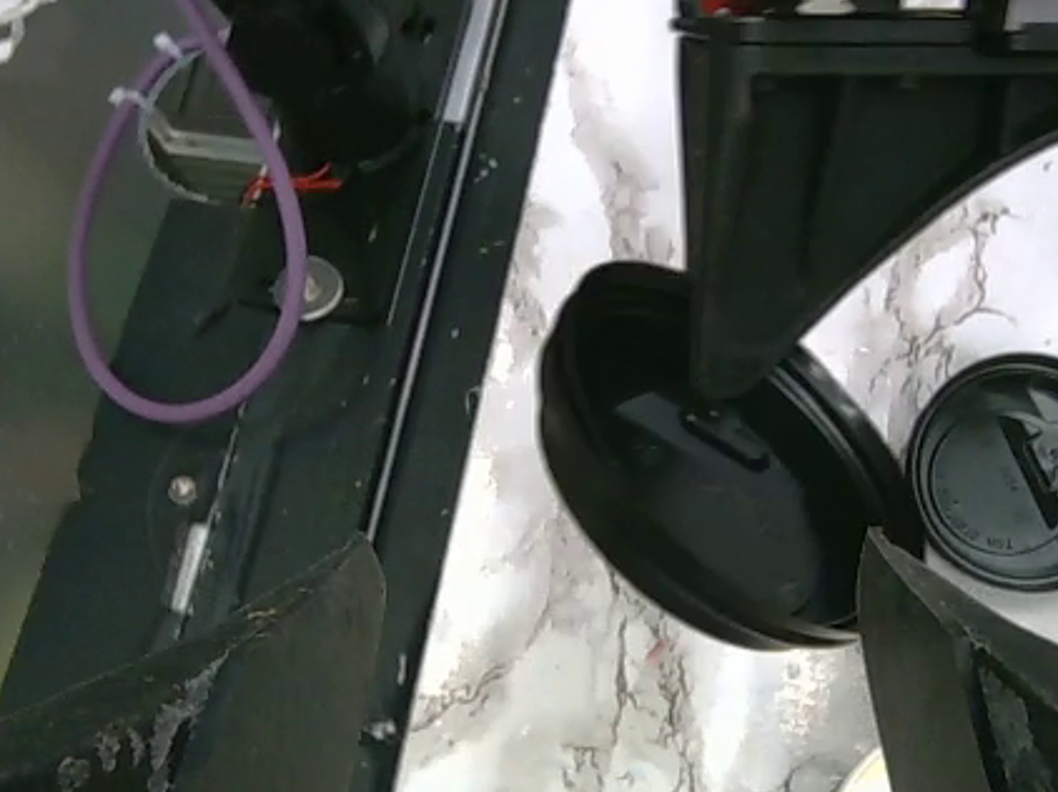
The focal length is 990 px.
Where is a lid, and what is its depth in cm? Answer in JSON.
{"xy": [1026, 462], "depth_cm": 39.4}
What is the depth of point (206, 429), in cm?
41.7
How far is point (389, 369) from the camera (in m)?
0.431
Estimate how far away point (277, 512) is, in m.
0.409
